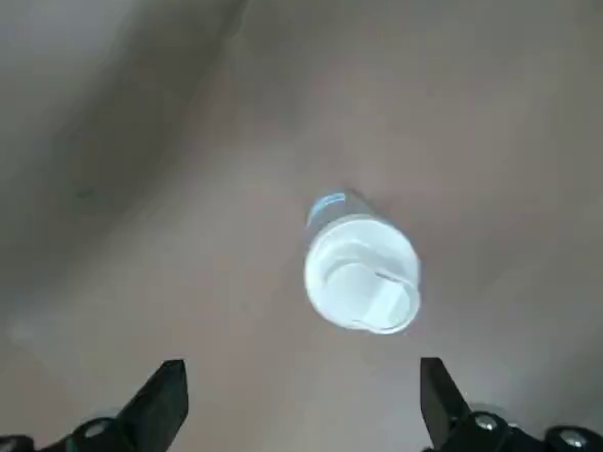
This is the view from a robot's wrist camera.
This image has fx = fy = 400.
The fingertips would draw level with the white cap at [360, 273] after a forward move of 4 centimeters.
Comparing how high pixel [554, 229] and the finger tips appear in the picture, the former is higher.
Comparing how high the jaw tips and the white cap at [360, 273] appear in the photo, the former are lower.
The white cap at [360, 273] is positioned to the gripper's right.
